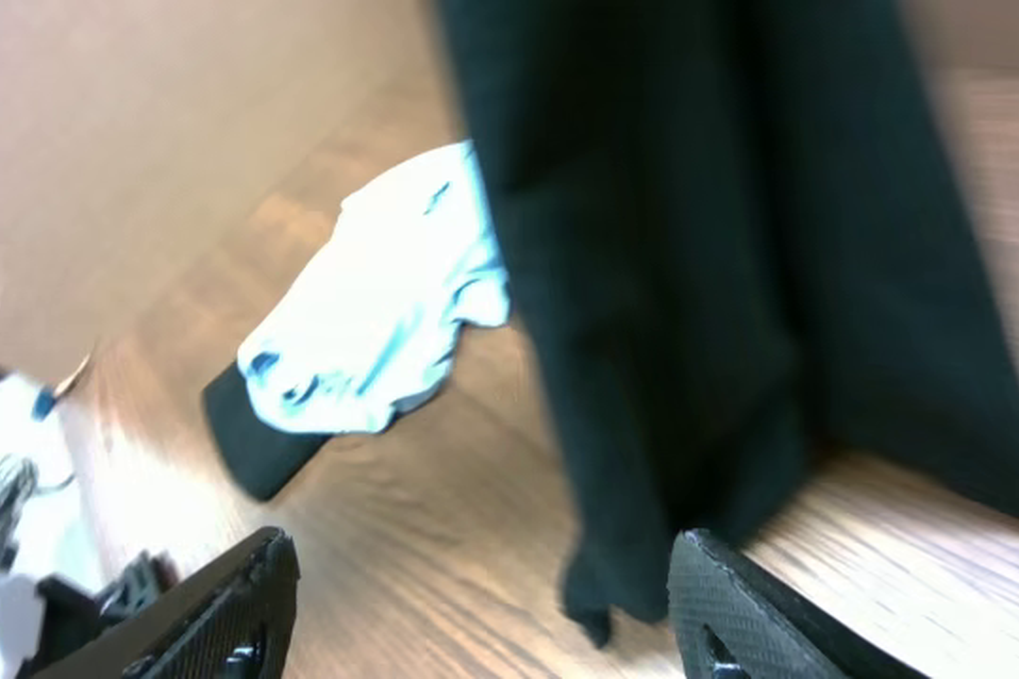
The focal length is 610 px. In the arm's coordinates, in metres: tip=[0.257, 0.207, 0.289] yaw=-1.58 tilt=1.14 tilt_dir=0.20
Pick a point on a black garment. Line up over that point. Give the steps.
Black garment: pixel (795, 346)
Where the gripper would land: below the image
Gap right in the image ≈ 0.085 m
Gap up in the image ≈ 0.168 m
Image right, in the arm's axes = (cos(yaw), sin(yaw)) = (cos(-1.58), sin(-1.58)) = (-0.009, -1.000)
Image up, in the arm's axes = (-sin(yaw), cos(yaw)) = (1.000, -0.009)
Move = gap right × image right + gap up × image up = 0.085 × (-0.009, -1.000) + 0.168 × (1.000, -0.009) = (0.167, -0.087) m
Goal = tip + move = (0.257, 0.207) + (0.167, -0.087) = (0.424, 0.120) m
Length of the move = √(0.167² + (-0.087)²) = 0.188 m
Lined up to begin with (within 0.02 m)? 0.188 ≥ 0.02, so no
